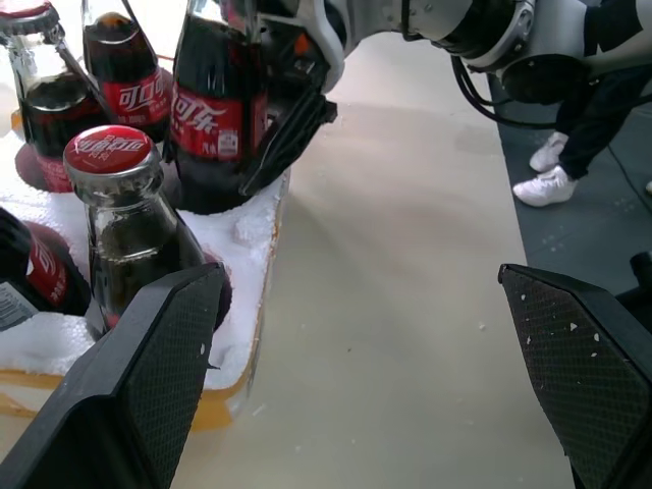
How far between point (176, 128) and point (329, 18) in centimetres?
10.9

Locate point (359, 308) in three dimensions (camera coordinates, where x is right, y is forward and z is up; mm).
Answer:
(24, 298, -46)

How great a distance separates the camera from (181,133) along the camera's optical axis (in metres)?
0.205

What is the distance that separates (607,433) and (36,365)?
0.188 metres

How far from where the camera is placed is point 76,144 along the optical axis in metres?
0.125

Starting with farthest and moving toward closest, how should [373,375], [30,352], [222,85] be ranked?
[373,375] > [222,85] > [30,352]

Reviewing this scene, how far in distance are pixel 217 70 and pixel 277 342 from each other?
0.172m

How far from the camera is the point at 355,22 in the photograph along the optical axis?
0.847ft

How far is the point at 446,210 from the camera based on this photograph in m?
0.375

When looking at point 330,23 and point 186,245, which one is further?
point 330,23

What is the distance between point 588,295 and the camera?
0.243ft

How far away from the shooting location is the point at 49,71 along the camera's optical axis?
0.623 ft

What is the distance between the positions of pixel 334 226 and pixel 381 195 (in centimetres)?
6.3

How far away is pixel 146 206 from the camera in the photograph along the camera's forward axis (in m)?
0.136

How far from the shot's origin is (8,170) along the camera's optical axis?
0.716 ft

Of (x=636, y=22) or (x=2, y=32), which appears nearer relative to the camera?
(x=2, y=32)

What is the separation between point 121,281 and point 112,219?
0.029m

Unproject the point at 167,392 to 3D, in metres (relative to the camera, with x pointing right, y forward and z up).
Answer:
(-0.027, 0.069, -0.025)

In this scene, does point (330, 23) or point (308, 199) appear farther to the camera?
point (308, 199)

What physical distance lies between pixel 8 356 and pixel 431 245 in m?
0.291

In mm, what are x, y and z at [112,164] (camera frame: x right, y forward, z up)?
(-66, 122, 25)

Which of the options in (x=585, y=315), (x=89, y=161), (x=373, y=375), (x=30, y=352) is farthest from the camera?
(x=373, y=375)

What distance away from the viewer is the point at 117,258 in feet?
0.475
